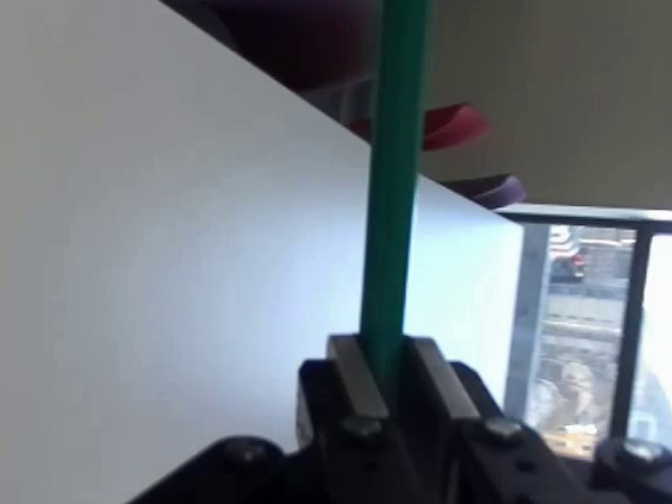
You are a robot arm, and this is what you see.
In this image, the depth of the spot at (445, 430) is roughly 6 in.
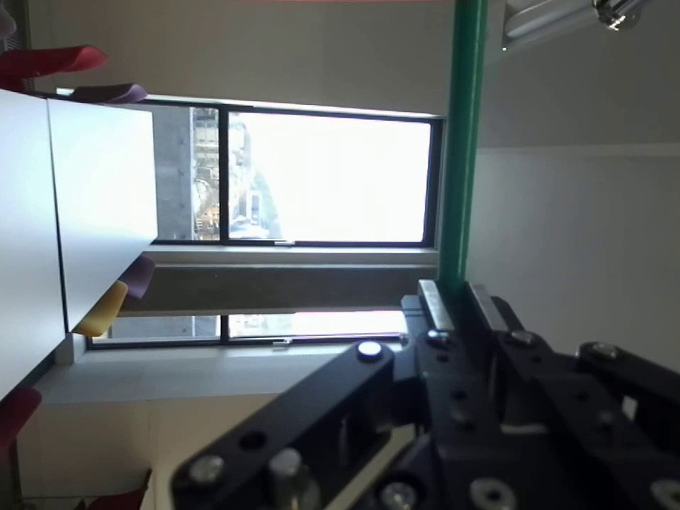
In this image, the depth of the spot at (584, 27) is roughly 82 in.
